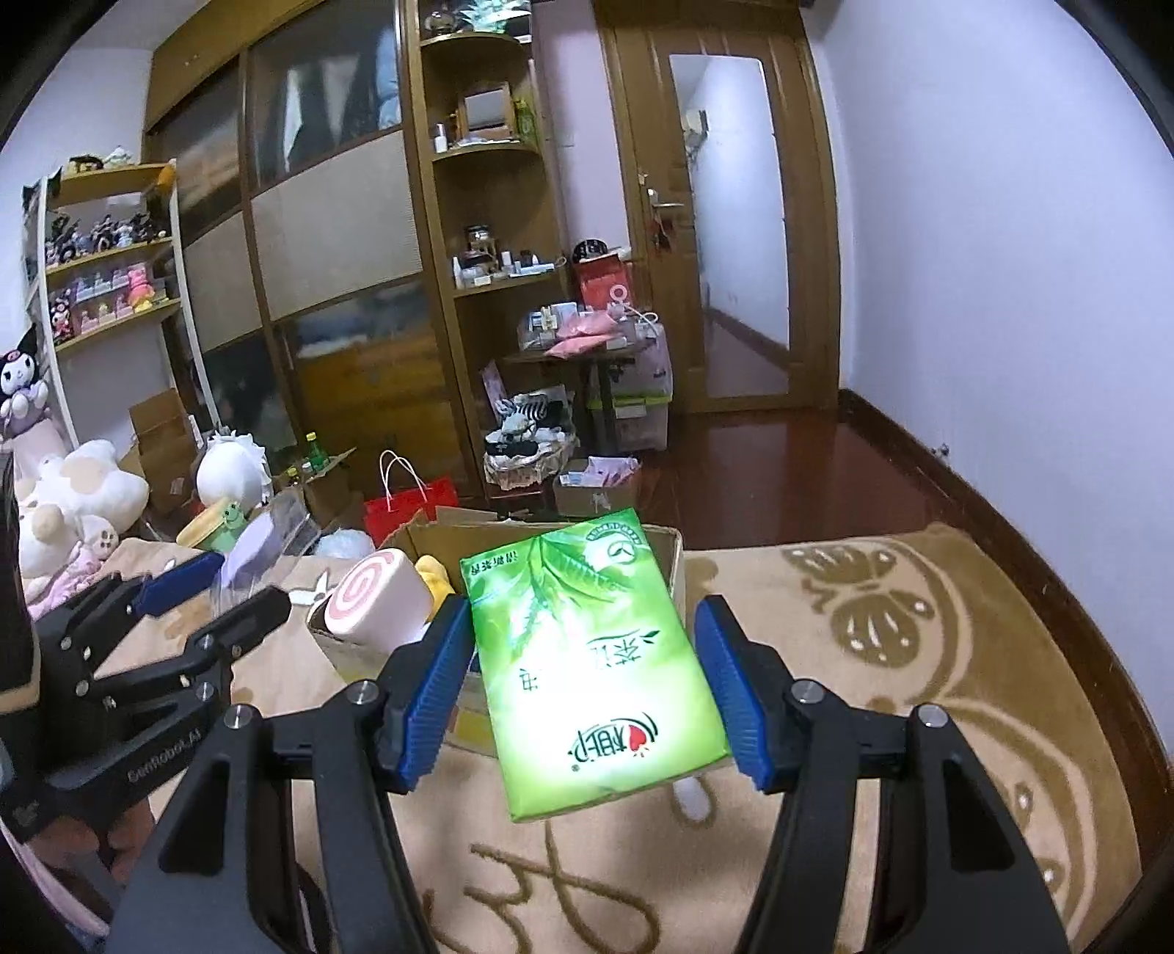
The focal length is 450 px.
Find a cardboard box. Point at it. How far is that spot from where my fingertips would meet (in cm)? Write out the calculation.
Where the fingertips would meet: pixel (589, 612), depth ≈ 12.9 cm
Cardboard box: pixel (572, 501), depth ≈ 130.4 cm
Ahead = object depth - fingertip depth = 130.4 - 12.9 = 117.5 cm
Right of the fingertips ≈ -3.8 cm
Down from the fingertips ≈ 0.4 cm
Distance = √(ahead² + right² + down²) = √(117.5² + (-3.8)² + 0.4²) = 117.6 cm
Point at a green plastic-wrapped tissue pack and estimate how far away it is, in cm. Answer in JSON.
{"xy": [596, 690], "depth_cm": 9.3}
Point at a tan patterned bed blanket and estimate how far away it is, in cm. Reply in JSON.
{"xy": [907, 621], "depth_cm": 31.1}
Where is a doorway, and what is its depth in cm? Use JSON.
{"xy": [715, 263], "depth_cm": 168.8}
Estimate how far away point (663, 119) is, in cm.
134.7
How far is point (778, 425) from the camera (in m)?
1.83
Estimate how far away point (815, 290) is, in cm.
163.3
